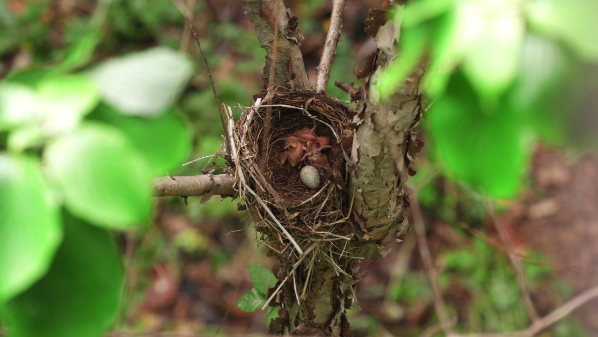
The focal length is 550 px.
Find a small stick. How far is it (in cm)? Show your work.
Position in the image: (429, 266)
Edges: (414, 193), (448, 334)
Size in the image = √((448 − 414)² + (334 − 193)²) = 145 px
Real size ≈ 14.6 cm
Depth = focal length × real size ÷ size in the image = 550 × 14.6 ÷ 145 = 55.4 cm
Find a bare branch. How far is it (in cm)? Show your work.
Position in the image: (212, 84)
Edges: (187, 17), (229, 154)
Size in the image = √((229 − 187)² + (154 − 17)²) = 143 px
Real size ≈ 10.3 cm
Depth = focal length × real size ÷ size in the image = 550 × 10.3 ÷ 143 = 39.6 cm
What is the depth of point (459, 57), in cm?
18.8
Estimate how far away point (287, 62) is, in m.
0.443
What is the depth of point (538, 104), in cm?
18.7
